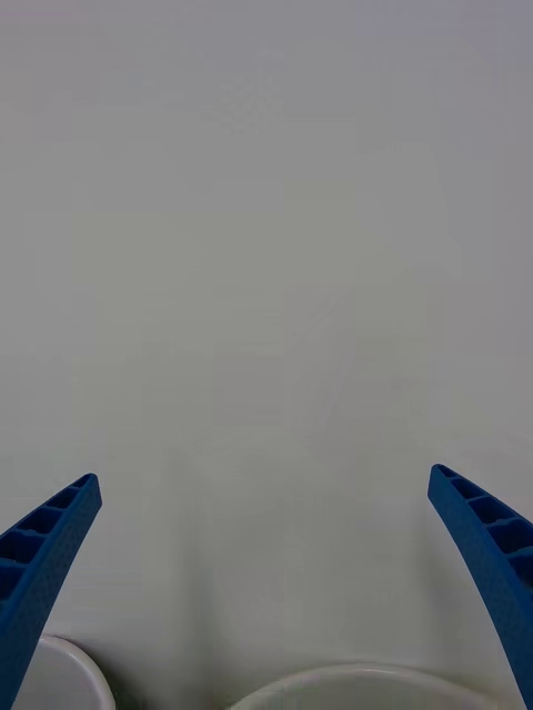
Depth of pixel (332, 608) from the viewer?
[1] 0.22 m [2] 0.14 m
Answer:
1
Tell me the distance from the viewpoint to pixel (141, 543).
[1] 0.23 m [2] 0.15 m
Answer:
1
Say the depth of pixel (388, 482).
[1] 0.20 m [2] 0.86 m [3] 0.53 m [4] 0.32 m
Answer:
1
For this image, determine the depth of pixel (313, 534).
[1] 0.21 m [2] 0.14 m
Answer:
1
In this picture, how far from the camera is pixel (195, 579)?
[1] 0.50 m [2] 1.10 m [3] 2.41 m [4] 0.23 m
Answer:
4
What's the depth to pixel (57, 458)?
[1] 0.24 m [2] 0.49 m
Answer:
1
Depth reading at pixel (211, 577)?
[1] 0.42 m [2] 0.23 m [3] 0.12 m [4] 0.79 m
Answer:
2
